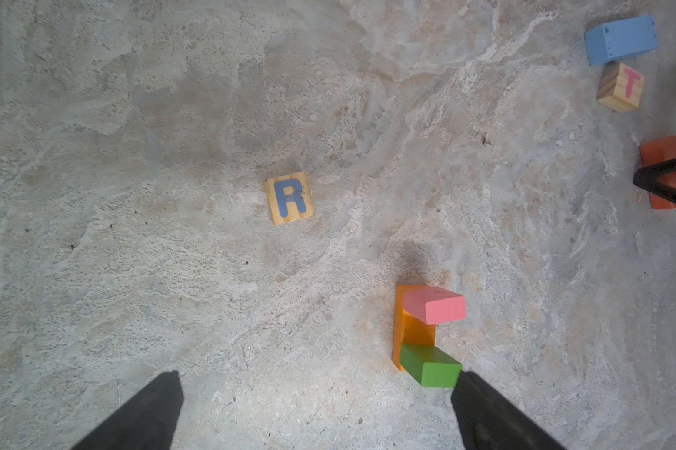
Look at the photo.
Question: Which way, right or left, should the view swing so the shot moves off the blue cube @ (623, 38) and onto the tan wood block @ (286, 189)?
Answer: Left

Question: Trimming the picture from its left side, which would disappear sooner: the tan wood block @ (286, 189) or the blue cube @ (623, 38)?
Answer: The tan wood block

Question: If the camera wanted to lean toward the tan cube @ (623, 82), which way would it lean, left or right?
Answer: Right

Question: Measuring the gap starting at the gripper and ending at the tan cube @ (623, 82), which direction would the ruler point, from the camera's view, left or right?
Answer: Right

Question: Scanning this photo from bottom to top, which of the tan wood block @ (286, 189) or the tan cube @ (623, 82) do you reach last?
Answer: The tan cube

